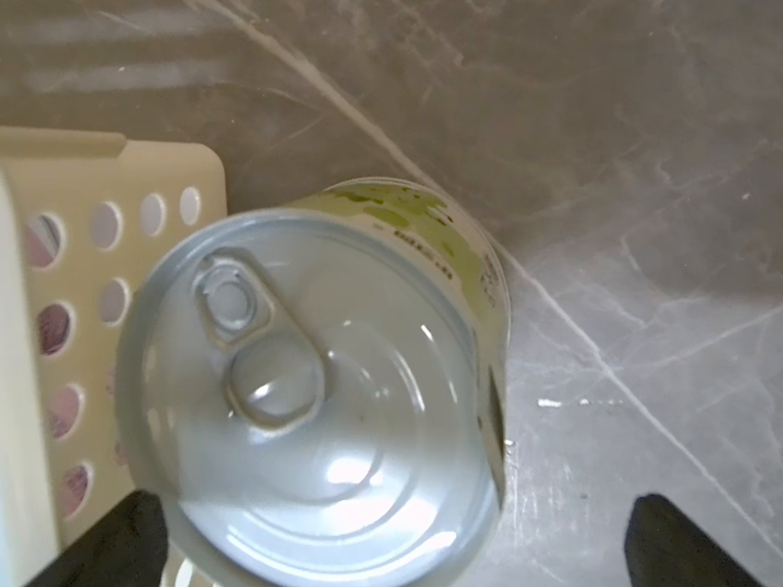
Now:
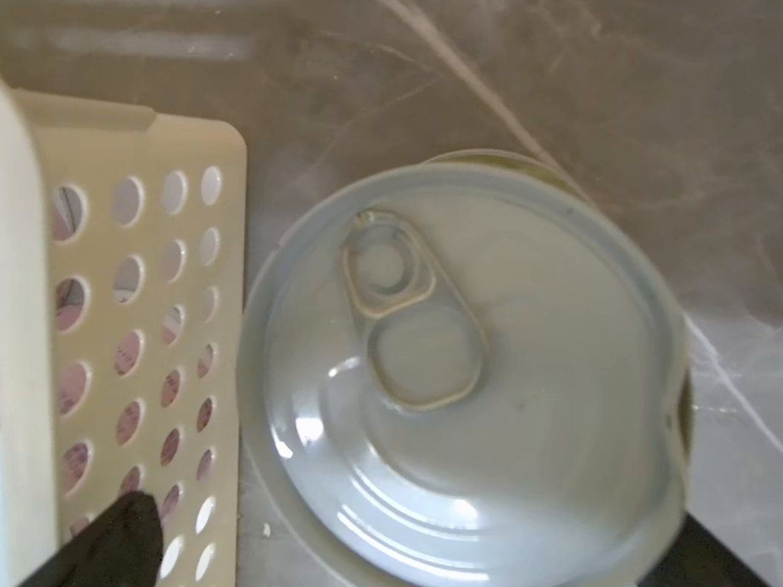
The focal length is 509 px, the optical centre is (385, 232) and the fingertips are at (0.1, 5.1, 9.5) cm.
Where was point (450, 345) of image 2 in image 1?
[294, 370]
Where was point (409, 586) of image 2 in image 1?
out of view
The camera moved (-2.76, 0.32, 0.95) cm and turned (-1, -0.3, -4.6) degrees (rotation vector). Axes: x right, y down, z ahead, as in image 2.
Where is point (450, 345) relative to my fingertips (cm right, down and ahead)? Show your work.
In image 1: (294, 370)
Lens distortion: small
Without the rotation = (294, 370) rotated by (1, 0.3, 4.6) degrees = (287, 353)
Shift in x = 287 - 450 = -163 px
Pixels from centre = 287 - 385 = -98 px
Depth = (focal length · move right - pixels from centre · move ahead) / shift = (509 · (-2.76) - (-98) · 0.95) / (-163) = (-1404.84 - (-93.1)) / (-163) = -1311.74 / (-163) = 8.0 cm
Right of the camera = (x - centre x) · depth / focal length = (450 - 385) · 8.0 / 509 = 1.0 cm
Down from the camera = (y - centre y) · depth / focal length = (345 - 232) · 8.0 / 509 = 1.8 cm
From the fingertips = (right, down, depth) - fingertips = (1.0, 1.8, 8.0) - (0.1, 5.1, 9.5) = (0.9, -3.3, -1.5) cm
Would closing now pinch that exact spot? no
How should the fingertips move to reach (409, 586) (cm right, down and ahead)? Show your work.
In image 1: out of view, so can't triangulate
Depth ≈ 8.9 cm
Right of the camera ≈ 0.4 cm
Down from the camera ≈ 5.8 cm
From the fingertips = (right, down, depth) - fingertips = (0.4, 5.8, 8.9) - (0.1, 5.1, 9.5) = (0.3, 0.7, -0.6) cm
Would closing now pinch that exact spot? yes
